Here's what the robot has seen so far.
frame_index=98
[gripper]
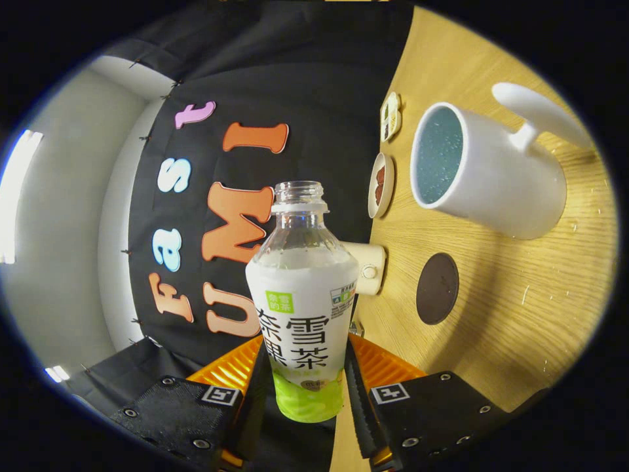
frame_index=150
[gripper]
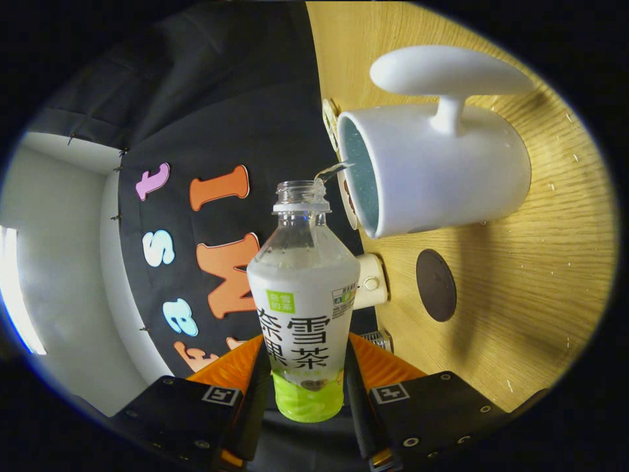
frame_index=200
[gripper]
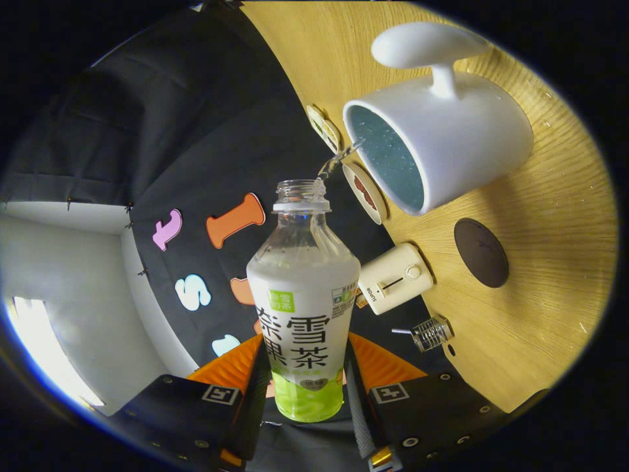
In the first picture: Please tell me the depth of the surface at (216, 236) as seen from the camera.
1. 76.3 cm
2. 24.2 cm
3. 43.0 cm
1
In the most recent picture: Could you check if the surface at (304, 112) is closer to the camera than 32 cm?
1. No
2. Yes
1
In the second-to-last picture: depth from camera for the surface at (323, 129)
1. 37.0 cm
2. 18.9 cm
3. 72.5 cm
3
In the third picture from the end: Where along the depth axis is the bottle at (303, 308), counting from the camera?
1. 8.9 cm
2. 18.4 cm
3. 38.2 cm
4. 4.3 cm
1
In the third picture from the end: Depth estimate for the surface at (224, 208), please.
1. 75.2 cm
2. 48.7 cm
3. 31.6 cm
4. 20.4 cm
1
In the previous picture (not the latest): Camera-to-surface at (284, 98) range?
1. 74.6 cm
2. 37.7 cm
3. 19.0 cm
1
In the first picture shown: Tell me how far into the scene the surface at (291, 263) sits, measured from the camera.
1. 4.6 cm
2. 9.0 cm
2
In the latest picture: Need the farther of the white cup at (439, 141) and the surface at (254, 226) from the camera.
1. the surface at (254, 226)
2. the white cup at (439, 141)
1
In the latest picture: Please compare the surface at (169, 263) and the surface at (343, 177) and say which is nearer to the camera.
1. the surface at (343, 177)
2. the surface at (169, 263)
1
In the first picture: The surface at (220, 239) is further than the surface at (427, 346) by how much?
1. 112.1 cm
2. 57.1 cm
2
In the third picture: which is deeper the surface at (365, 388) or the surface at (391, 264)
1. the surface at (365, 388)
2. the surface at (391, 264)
2
